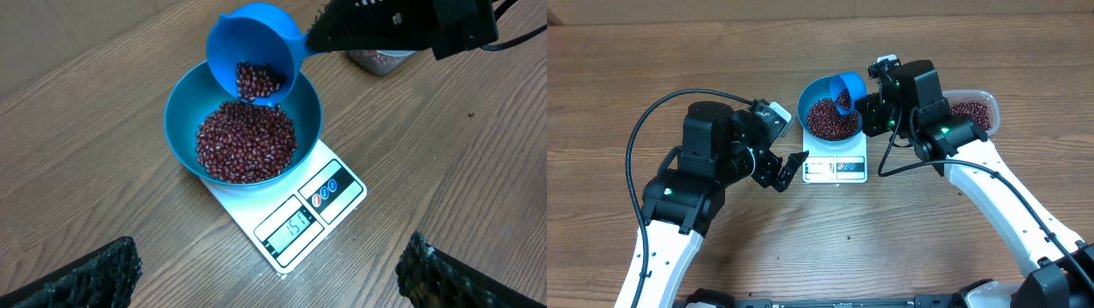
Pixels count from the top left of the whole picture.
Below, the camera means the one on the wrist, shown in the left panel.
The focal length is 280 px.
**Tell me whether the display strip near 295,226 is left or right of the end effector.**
Right.

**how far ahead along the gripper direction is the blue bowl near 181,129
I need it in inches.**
Roughly 8.9 in.

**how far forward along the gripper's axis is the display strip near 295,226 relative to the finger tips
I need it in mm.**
Roughly 187 mm.

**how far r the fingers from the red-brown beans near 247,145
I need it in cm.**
Roughly 23.8 cm.

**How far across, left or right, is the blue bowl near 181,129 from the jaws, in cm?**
Left: 10.7 cm.

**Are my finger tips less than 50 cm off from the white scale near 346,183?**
Yep.

